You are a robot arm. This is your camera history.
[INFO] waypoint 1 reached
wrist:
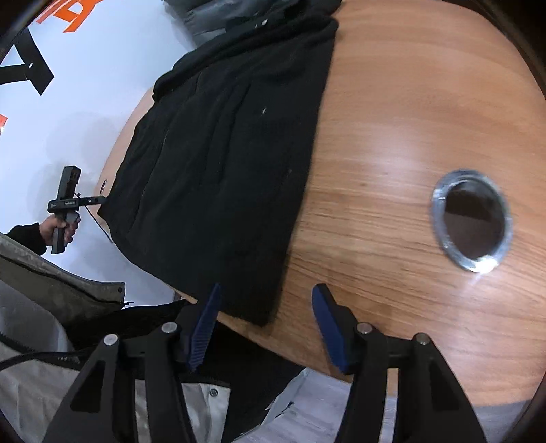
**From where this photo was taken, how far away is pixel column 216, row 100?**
Close to 27.3 cm.

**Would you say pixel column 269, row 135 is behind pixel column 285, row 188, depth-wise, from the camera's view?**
Yes.

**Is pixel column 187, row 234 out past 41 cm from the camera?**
No.

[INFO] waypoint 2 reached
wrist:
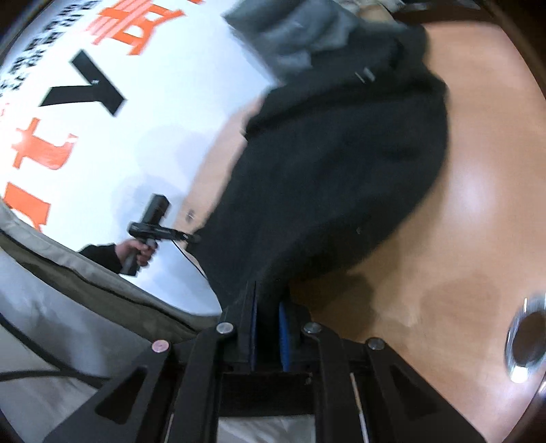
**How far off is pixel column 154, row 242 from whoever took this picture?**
It's 40.9 cm away.

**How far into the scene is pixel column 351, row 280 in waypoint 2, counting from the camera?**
Roughly 19.5 cm.

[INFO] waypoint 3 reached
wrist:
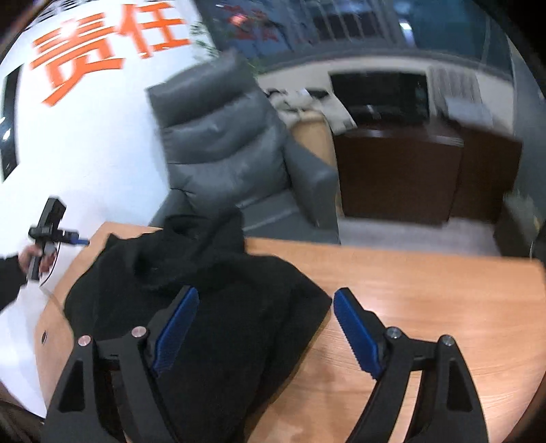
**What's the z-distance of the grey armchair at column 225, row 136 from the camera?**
That's 84.6 cm.

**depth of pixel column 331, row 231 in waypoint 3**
Estimated at 65.4 cm.

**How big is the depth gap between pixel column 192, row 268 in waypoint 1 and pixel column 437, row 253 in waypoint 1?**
10.0 cm behind.

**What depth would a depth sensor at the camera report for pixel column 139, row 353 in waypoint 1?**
Pixel column 139, row 353 in waypoint 1 sits about 6.2 cm away.

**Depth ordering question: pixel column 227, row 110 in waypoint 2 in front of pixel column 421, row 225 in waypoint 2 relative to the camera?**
No.

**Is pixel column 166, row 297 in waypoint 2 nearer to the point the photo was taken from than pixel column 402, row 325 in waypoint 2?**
No.

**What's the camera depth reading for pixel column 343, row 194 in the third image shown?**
Roughly 108.1 cm from the viewpoint.

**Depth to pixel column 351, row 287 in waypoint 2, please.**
19.2 cm or so.

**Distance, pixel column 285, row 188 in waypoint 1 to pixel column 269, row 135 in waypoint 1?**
About 6.8 cm, straight-line.

